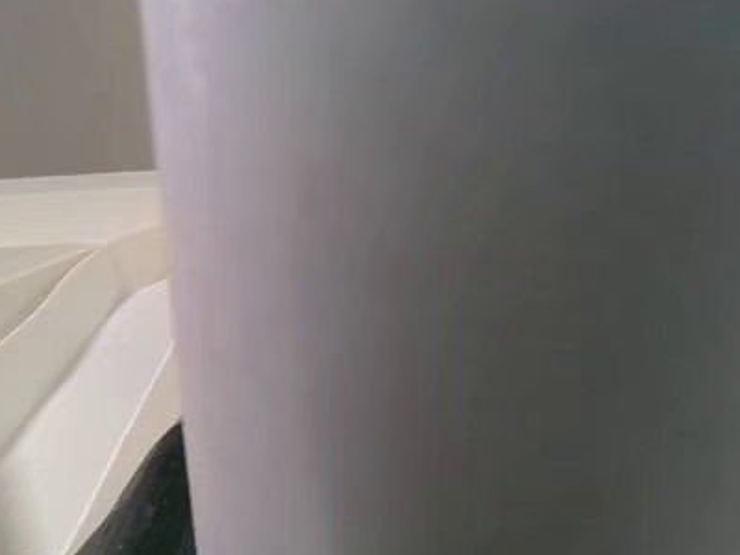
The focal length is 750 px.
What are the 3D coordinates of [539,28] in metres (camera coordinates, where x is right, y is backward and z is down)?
(0.009, -0.043, -0.014)

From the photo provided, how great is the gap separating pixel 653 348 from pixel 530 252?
0.036ft

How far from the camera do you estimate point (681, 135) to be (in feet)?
0.15

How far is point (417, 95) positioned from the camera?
0.145ft

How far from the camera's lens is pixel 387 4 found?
0.143 feet

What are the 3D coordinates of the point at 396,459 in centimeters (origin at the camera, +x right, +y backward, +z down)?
(0.2, -5.1, 1.3)

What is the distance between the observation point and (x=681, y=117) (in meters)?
0.04

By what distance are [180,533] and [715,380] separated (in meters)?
0.04

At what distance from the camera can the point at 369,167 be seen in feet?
0.15

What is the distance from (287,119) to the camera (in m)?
0.05

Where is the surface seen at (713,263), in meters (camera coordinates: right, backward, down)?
(0.022, -0.048, -0.001)

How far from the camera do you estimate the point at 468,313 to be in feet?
0.16

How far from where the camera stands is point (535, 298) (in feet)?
0.15

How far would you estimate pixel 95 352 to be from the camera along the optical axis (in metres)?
0.29

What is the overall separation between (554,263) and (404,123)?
0.01 meters

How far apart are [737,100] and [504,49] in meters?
0.01

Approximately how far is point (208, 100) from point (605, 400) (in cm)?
3.3

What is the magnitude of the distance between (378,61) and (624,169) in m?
0.02
